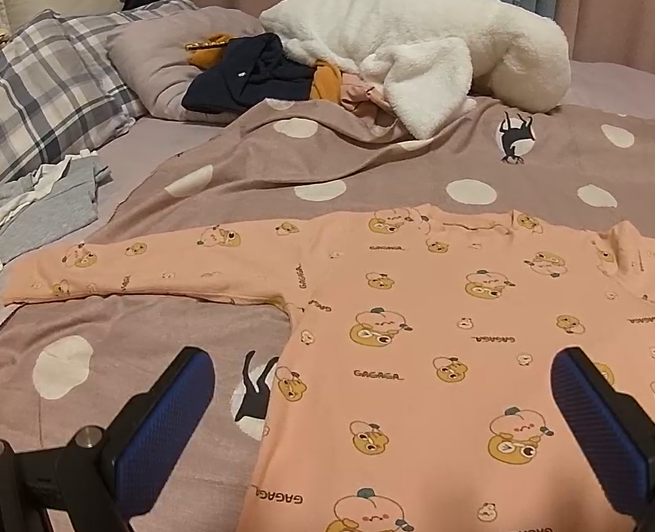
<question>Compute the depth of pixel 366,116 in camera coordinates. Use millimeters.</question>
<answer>618 mm.</answer>
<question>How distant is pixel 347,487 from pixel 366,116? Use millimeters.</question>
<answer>556 mm.</answer>
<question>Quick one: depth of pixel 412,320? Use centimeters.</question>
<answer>31.2 cm.</answer>
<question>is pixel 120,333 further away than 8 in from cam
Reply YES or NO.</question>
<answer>YES.</answer>
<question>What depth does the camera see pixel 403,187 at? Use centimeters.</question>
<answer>49.5 cm.</answer>
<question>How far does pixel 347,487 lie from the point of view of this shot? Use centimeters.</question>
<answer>20.2 cm.</answer>
